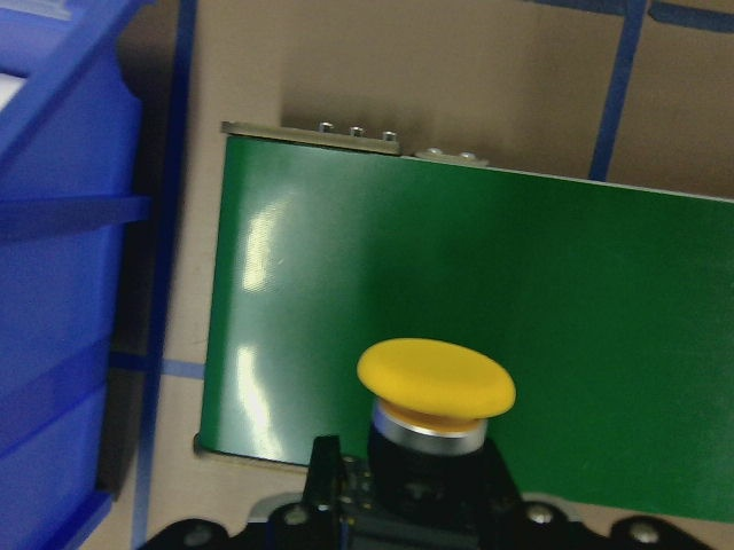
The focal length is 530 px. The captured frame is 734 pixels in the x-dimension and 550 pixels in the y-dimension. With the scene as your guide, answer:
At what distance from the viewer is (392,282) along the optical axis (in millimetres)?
246

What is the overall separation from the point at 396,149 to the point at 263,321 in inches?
3.95

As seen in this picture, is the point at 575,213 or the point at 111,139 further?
the point at 111,139

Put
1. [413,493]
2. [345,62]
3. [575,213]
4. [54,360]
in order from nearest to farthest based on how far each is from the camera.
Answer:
[413,493] < [575,213] < [54,360] < [345,62]

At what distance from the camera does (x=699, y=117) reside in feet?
0.958

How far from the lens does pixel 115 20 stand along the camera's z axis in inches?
9.04

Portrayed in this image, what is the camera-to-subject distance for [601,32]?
286 millimetres

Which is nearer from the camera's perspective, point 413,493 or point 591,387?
point 413,493

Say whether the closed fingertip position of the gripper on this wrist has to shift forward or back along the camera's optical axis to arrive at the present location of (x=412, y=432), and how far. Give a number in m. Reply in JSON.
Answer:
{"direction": "back", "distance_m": 0.031}

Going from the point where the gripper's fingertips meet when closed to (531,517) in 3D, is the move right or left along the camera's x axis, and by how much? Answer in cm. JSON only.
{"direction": "right", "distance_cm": 2.1}

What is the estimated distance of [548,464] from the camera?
25.7 cm

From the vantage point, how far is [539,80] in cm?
29.2

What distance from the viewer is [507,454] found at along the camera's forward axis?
257 mm

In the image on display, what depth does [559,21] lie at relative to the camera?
28.6cm

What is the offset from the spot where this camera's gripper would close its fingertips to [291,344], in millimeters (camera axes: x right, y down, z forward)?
(-50, -26, 92)

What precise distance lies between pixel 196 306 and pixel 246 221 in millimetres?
103

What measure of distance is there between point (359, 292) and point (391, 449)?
121mm

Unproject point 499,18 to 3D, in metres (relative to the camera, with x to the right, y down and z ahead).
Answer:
(0.070, -0.140, 0.287)

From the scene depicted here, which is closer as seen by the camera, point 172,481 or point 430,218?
point 430,218

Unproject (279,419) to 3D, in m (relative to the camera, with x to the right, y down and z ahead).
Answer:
(-0.044, 0.069, 0.259)

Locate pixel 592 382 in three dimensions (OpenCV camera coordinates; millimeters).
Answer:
(105, 50, 251)

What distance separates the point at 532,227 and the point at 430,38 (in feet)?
0.413

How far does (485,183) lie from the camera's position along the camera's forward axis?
23.7 centimetres

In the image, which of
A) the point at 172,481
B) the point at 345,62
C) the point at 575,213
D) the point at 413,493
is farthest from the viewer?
the point at 172,481

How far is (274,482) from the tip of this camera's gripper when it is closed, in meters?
0.211

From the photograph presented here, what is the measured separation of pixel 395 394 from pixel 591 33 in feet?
0.821

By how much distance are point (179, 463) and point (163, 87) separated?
23.1cm
